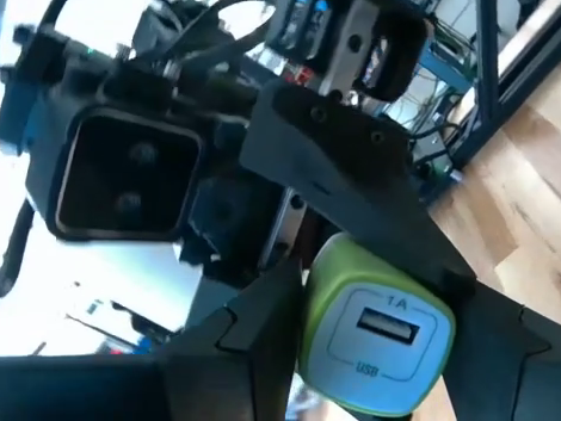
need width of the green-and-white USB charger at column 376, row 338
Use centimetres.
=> 3.1
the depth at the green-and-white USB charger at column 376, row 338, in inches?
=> 3.0
